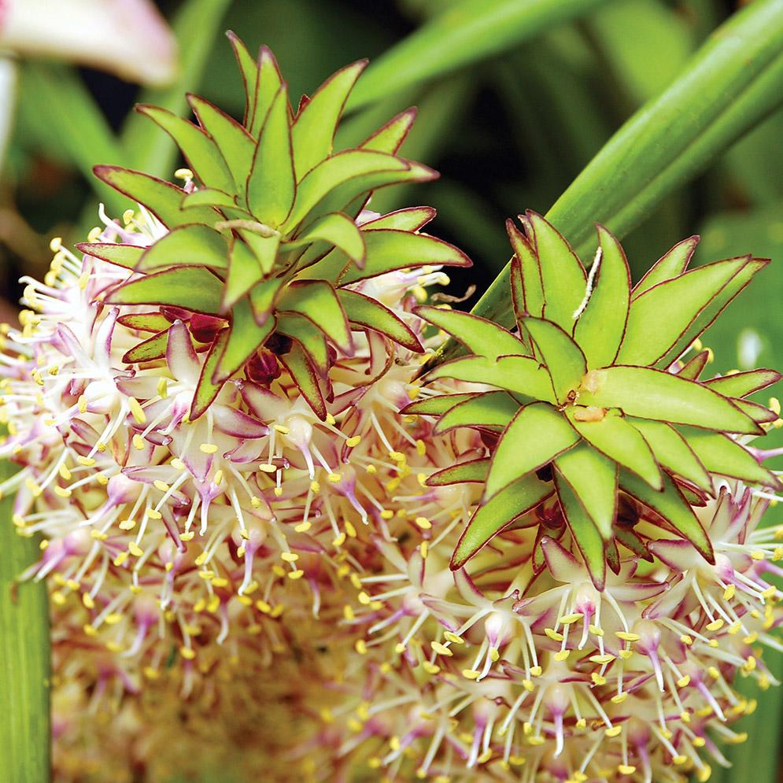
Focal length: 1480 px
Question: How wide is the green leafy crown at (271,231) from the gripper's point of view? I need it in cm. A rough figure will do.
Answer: 7

